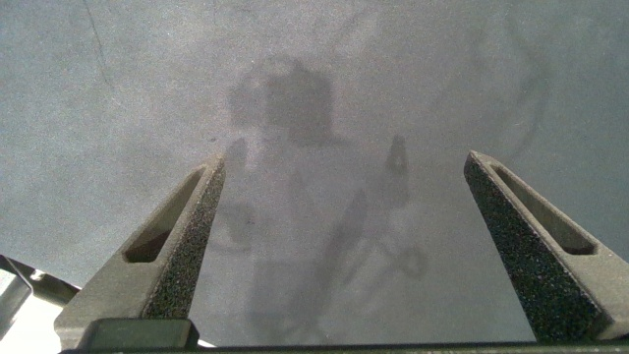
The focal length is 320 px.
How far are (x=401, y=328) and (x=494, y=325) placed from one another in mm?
79

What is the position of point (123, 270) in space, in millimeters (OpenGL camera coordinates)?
(-45, -22, -73)

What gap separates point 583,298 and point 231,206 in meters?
0.18

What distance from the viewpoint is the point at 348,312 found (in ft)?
0.81

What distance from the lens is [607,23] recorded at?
199 mm

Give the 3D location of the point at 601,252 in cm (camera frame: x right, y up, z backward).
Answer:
(6.9, -1.8, -7.7)

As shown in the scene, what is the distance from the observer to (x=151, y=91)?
0.19m

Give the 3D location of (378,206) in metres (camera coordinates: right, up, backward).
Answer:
(0.042, -0.021, -0.222)

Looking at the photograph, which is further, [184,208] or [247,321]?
[247,321]

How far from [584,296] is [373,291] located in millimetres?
185

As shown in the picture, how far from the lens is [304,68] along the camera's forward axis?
0.19m

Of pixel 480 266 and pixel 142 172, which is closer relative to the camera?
pixel 142 172

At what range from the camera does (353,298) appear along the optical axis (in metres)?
0.24

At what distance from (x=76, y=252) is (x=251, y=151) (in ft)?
0.45

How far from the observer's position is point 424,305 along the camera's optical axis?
9.82 inches

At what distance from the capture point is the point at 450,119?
0.21 m

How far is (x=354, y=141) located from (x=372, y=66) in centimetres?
4.7

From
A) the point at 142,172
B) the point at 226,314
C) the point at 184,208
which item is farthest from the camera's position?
the point at 226,314

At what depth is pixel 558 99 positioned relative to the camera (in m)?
0.21

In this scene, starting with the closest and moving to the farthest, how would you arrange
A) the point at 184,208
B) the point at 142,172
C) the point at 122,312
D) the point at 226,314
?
the point at 122,312 < the point at 184,208 < the point at 142,172 < the point at 226,314

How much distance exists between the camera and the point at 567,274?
0.07 m

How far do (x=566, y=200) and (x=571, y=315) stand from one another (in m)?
0.20
